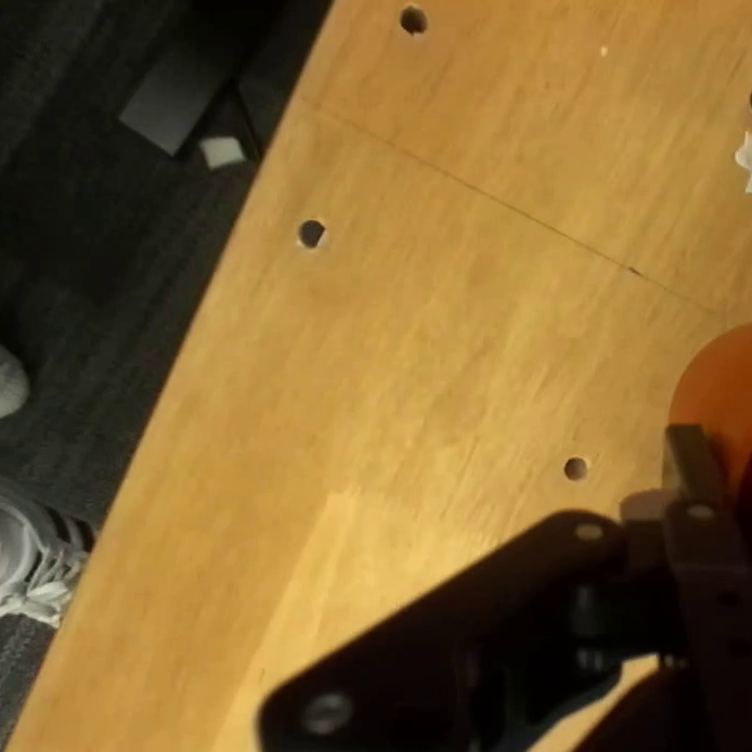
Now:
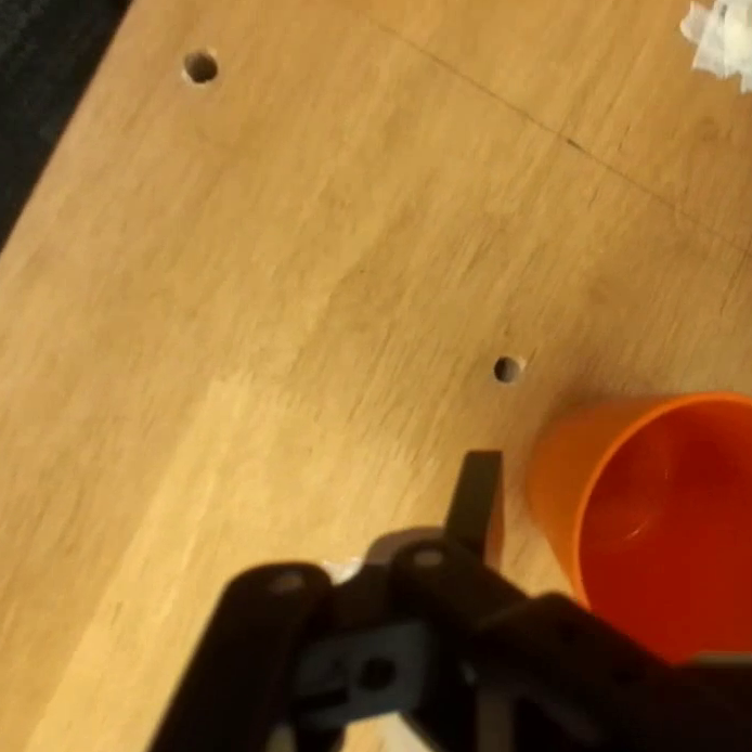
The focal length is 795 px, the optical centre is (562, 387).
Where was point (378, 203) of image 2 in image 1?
[464, 337]
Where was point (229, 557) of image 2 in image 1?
[346, 631]
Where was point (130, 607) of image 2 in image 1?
[271, 672]
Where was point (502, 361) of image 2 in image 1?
[571, 462]
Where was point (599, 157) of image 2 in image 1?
[658, 281]
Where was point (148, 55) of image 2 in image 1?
[269, 228]
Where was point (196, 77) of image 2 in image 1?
[308, 243]
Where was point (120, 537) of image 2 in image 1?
[262, 619]
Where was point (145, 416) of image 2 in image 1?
[277, 524]
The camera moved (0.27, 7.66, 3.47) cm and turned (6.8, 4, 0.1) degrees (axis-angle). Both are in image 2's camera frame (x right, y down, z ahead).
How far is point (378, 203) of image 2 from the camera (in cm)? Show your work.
Match in image 1: (464, 337)
Lens distortion: small
Without the rotation = (464, 337) rotated by (-6.8, -4, -0.1) degrees = (407, 432)
Shift in y = 432 - 203 = 229 px
Pixels from centre = 432 - 387 = 45 px
Depth = (focal length · move down - pixels from centre · move ahead) / shift = (795 · 7.66 - 45 · 3.47) / 229 = (6089.7 - 156.15) / 229 = 5933.55 / 229 = 25.9 cm
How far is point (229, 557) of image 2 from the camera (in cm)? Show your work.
Match in image 1: (346, 631)
Lens distortion: small
Without the rotation = (346, 631) rotated by (-6.8, -4, -0.1) degrees = (274, 746)
Shift in y = 746 - 557 = 189 px
Pixels from centre = 746 - 387 = 359 px
Depth = (focal length · move down - pixels from centre · move ahead) / shift = (795 · 7.66 - 359 · 3.47) / 189 = (6089.7 - 1245.73) / 189 = 4843.97 / 189 = 25.6 cm
